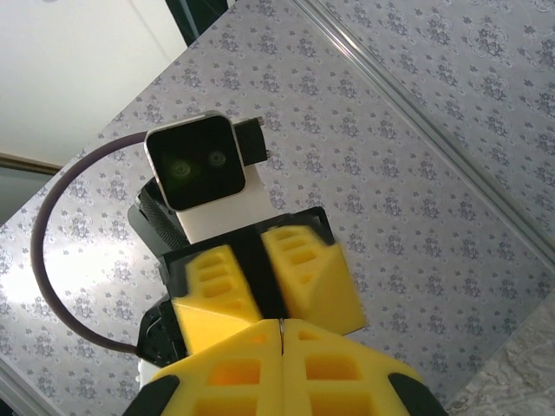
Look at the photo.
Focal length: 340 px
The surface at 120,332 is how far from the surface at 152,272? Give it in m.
About 0.146 m.
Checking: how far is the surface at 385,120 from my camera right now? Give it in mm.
About 767 mm.
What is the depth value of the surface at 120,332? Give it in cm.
About 73.2 cm.
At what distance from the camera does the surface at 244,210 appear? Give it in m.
About 0.193 m.
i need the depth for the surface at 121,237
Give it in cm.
About 73.9 cm.
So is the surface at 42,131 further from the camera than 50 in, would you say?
Yes.
